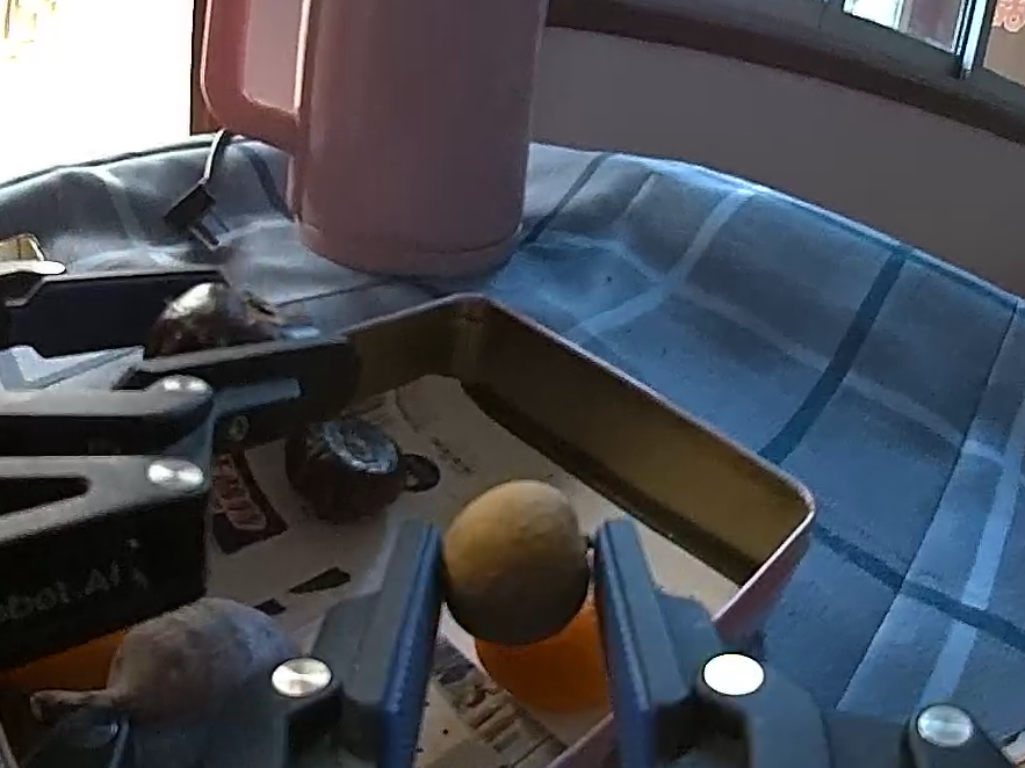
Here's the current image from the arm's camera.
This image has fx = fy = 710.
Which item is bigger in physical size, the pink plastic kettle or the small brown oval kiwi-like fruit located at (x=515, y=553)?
the pink plastic kettle
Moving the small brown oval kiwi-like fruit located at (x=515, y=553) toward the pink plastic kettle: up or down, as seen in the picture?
up
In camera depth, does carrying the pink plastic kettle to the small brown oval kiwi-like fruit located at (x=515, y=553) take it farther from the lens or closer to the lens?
closer
